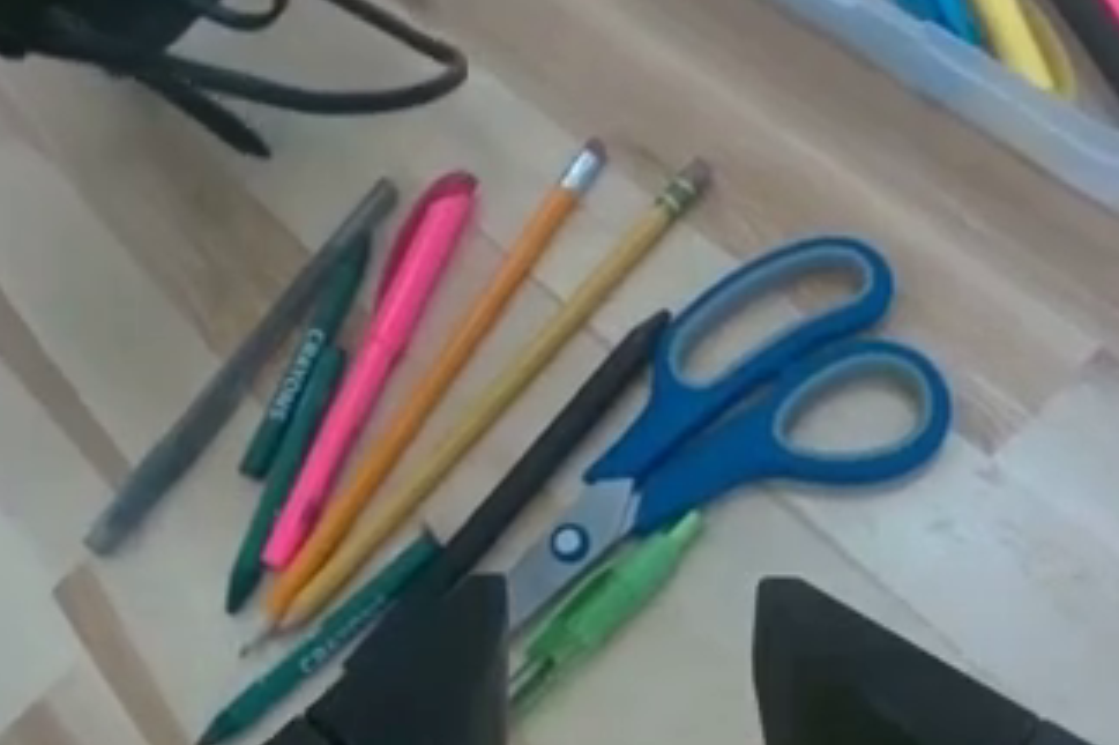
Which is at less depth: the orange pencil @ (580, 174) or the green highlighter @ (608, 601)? When the orange pencil @ (580, 174) and the green highlighter @ (608, 601) are compared by distance to the camera, the closer is the green highlighter.
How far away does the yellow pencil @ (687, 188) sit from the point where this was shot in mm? From the viewpoint of this photo, the yellow pencil @ (687, 188) is 343 millimeters away.
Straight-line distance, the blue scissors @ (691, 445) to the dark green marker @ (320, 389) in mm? The Euclidean distance from the blue scissors @ (691, 445) to the dark green marker @ (320, 389) measures 119 millimeters.
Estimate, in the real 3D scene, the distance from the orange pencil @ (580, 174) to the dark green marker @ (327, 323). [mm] Between the orange pencil @ (580, 174) and the dark green marker @ (327, 323), the distance is 93 millimeters.
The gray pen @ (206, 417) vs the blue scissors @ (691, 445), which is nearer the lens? Looking at the gray pen @ (206, 417) and the blue scissors @ (691, 445), the camera sits closer to the blue scissors.
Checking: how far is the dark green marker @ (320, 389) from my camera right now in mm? Relative to the camera, the dark green marker @ (320, 389) sits at a depth of 352 millimeters.
